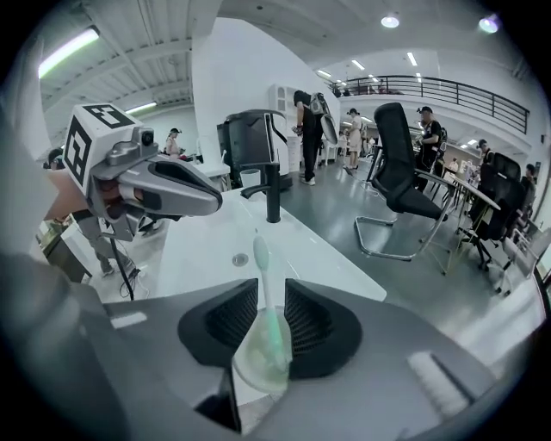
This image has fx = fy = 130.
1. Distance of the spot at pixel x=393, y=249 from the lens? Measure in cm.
Seen from the camera, the spot at pixel x=393, y=249 lies at a depth of 82.2 cm.
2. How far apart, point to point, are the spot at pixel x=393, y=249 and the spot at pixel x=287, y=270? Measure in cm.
As the crow flies, the spot at pixel x=393, y=249 to the spot at pixel x=287, y=270 is 110.3 cm.
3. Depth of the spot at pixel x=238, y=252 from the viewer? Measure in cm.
From where the picture was taken, the spot at pixel x=238, y=252 is about 31.5 cm away.
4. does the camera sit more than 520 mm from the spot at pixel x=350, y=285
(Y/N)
N
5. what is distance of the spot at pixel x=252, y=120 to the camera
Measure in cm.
The spot at pixel x=252, y=120 appears at a camera distance of 119.6 cm.
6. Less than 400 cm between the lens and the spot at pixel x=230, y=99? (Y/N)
Y
